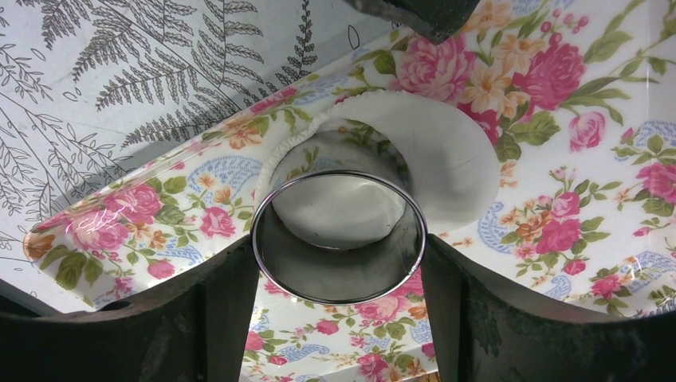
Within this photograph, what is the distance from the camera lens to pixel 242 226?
0.587ft

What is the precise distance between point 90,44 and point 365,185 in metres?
0.117

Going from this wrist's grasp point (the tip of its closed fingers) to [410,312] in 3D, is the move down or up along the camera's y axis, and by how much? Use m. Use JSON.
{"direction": "down", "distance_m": 0.056}

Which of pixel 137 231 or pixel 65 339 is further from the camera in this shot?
pixel 137 231

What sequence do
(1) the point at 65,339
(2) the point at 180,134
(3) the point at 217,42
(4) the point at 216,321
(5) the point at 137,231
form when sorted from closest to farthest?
(1) the point at 65,339 → (4) the point at 216,321 → (3) the point at 217,42 → (2) the point at 180,134 → (5) the point at 137,231

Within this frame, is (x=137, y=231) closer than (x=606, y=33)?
No

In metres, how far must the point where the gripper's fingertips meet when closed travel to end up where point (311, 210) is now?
0.017

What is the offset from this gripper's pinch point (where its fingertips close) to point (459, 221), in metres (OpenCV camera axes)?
(0.055, -0.006, 0.010)

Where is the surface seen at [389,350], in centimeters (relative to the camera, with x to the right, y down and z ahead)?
(3.4, 11.1, 24.4)

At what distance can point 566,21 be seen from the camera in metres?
0.123

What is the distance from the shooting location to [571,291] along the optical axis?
0.213m

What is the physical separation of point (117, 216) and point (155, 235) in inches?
0.79

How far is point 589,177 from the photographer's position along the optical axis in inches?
6.42

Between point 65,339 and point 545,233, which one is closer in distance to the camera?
point 65,339

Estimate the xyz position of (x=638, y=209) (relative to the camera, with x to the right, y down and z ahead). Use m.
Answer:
(0.153, 0.008, 0.176)

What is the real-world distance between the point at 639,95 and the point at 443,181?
0.088 m

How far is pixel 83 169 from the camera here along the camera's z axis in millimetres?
157

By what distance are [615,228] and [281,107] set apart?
0.184 meters

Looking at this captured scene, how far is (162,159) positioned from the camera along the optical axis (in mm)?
150

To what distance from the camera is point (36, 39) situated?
12.5 centimetres

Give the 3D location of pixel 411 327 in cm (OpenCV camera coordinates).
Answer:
(4.7, 8.8, 22.9)

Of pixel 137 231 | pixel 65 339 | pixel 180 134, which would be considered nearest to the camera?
pixel 65 339

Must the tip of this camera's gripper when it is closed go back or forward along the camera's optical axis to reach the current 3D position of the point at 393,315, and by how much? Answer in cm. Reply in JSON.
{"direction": "forward", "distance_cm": 7.1}

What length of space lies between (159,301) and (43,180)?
0.135 metres

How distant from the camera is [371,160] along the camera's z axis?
129 mm

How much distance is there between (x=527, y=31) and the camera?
12.5 centimetres

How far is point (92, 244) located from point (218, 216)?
0.232 ft
